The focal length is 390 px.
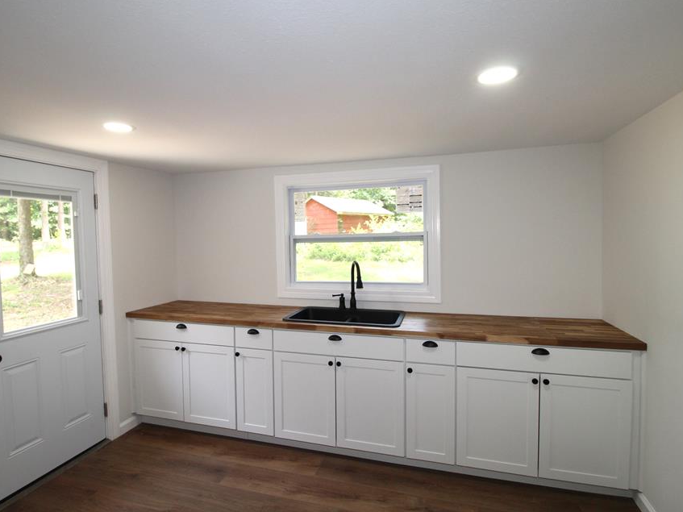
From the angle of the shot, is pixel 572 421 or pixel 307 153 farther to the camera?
pixel 307 153

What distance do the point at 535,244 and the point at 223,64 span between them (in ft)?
8.18

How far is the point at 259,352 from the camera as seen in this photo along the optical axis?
2.88 meters

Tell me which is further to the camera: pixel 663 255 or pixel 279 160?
pixel 279 160

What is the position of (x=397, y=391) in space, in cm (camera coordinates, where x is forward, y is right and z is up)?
(263, 37, -91)

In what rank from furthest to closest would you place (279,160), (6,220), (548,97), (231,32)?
(279,160), (6,220), (548,97), (231,32)

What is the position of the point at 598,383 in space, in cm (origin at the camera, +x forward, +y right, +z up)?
(232, 147, -73)

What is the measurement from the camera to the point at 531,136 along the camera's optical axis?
2598mm

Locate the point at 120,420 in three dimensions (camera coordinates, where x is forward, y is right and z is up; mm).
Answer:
(3052, -1801, -1338)

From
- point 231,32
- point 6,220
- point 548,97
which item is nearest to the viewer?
point 231,32

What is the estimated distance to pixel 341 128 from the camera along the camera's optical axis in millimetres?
2258

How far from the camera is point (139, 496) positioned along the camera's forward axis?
91.6 inches

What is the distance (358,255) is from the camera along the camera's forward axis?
3.39m

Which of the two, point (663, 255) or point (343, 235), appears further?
point (343, 235)

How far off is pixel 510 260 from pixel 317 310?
156cm

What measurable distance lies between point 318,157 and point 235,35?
1885 mm

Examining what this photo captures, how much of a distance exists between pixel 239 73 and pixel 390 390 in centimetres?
212

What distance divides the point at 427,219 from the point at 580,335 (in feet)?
4.32

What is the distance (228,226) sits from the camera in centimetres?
359

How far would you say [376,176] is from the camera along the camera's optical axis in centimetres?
322

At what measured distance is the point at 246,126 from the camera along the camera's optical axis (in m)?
2.14

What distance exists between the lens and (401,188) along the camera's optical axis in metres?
3.25

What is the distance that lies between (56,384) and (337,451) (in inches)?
79.6
